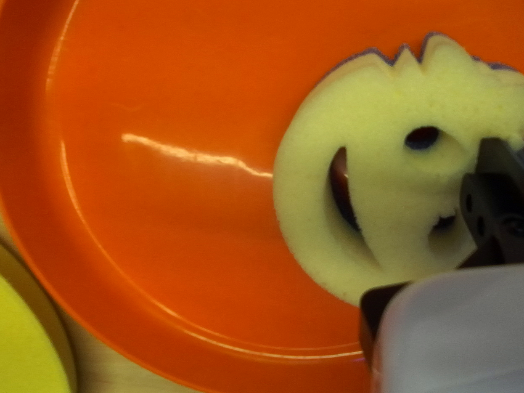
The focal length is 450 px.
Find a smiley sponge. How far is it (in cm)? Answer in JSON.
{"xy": [395, 190], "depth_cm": 16.4}
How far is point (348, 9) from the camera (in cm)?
17.7
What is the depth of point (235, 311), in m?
0.230
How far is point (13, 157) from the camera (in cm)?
18.5
